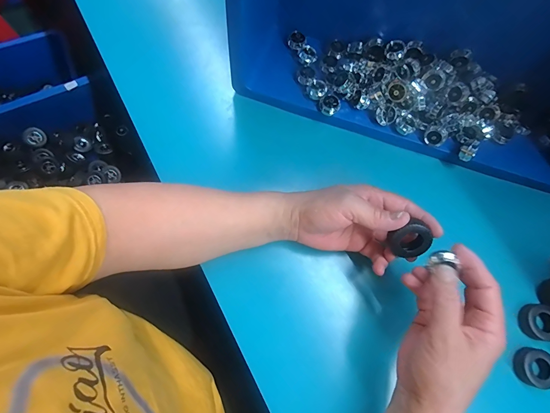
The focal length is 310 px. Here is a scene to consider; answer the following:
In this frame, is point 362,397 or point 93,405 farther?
point 362,397

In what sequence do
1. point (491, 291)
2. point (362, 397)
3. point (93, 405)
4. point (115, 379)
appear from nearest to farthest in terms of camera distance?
1. point (93, 405)
2. point (115, 379)
3. point (491, 291)
4. point (362, 397)

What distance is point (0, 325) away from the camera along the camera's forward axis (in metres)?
0.18

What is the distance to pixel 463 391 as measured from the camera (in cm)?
23.4

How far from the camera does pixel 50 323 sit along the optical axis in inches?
8.13

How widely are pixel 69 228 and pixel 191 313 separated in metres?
0.34

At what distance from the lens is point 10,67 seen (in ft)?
3.21

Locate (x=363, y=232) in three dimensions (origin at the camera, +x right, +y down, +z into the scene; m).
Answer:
(0.092, 0.027, 0.327)

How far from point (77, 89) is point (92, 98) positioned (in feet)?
0.09

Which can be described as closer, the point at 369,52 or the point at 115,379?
the point at 115,379

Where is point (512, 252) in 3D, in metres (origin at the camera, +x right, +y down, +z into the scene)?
(0.300, 0.058, 0.395)

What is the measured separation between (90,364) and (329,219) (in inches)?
8.36

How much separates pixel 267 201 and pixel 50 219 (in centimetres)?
17.9

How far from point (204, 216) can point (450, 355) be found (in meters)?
0.23

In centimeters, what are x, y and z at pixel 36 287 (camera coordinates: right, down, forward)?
(-17.1, 5.8, 22.4)

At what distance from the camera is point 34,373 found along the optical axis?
17.5cm

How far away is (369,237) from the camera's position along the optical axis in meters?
0.33

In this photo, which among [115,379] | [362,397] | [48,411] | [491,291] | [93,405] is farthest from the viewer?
[362,397]

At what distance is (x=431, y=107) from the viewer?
37.2 centimetres

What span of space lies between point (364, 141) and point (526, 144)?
19.8cm

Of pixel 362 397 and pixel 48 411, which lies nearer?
pixel 48 411

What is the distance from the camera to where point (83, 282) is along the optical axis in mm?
272

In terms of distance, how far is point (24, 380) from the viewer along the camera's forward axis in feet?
0.56
